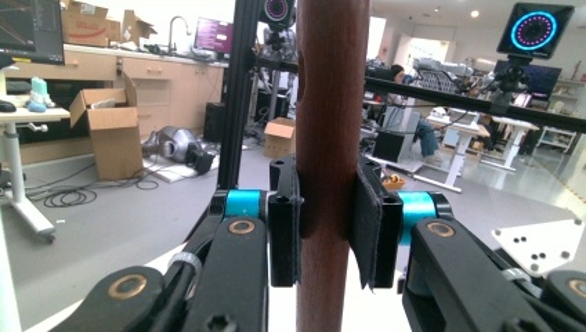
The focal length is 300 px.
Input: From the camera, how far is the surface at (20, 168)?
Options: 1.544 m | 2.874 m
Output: 1.544 m
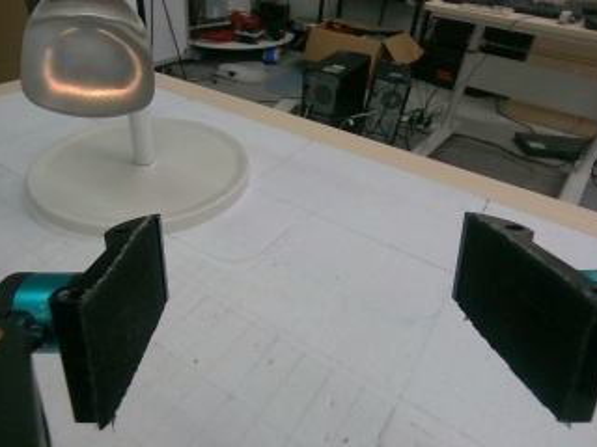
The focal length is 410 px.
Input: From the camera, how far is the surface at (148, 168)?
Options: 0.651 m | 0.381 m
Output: 0.381 m
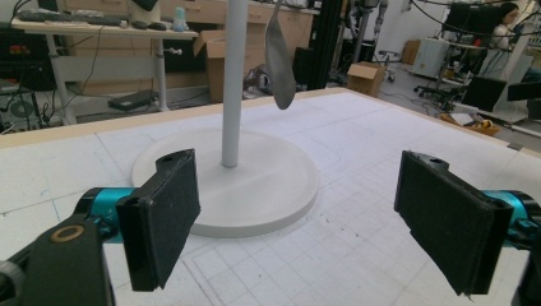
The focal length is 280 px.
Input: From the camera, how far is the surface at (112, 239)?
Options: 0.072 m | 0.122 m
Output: 0.072 m
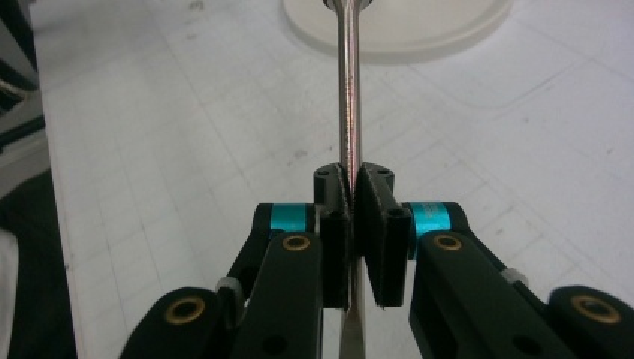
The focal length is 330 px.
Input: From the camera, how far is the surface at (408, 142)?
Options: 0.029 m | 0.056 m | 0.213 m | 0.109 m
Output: 0.213 m
